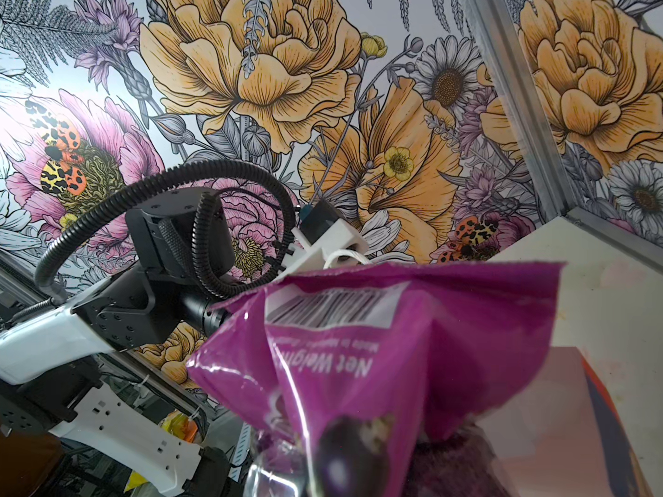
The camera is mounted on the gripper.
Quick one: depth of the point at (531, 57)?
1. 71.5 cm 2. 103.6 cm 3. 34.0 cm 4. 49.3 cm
4
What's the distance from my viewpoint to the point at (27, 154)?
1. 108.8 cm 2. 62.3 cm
2
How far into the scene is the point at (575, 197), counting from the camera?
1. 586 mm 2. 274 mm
1
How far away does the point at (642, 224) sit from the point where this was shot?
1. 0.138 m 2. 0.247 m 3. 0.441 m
3
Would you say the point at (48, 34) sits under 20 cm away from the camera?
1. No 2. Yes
1
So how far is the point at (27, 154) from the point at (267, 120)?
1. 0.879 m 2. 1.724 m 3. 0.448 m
3
